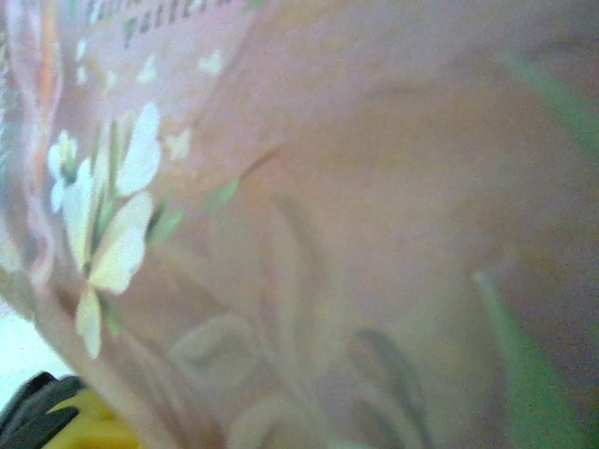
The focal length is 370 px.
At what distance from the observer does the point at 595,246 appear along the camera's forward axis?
3.39 inches

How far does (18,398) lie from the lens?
139mm

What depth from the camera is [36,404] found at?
0.122 m

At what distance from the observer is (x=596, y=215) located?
0.284ft

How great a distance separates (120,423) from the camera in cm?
6.0

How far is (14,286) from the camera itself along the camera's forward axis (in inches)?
13.95
